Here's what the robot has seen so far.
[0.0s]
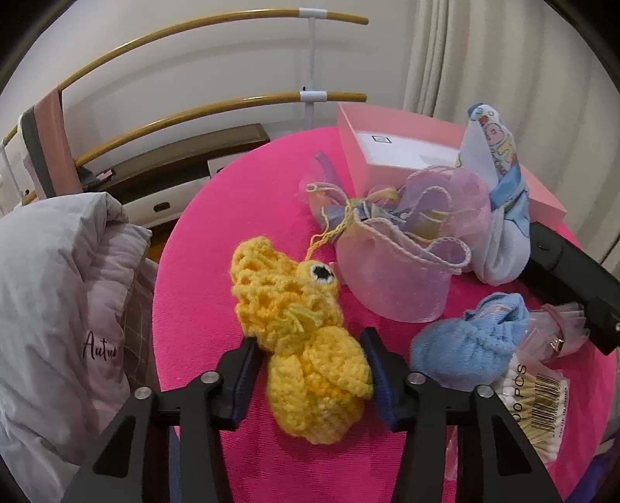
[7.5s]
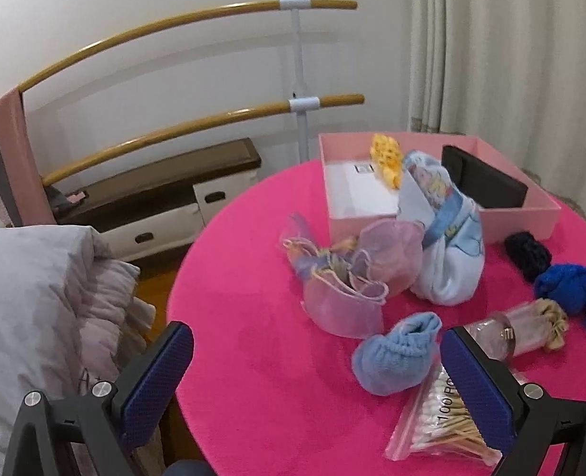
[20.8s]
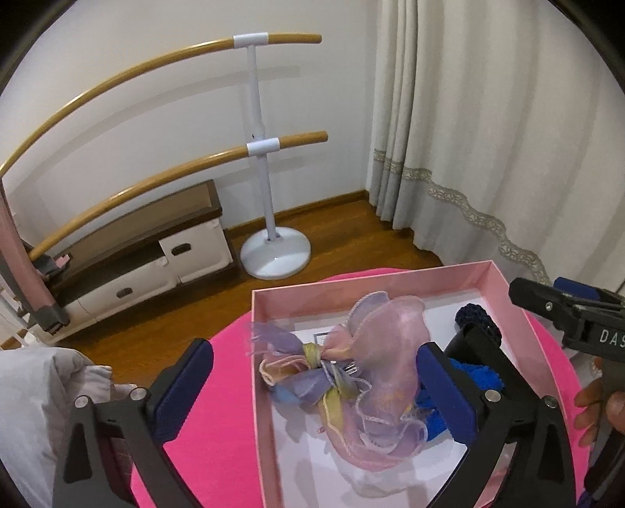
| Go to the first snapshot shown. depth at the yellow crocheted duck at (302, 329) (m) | 0.096 |
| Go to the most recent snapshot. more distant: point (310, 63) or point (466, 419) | point (310, 63) |
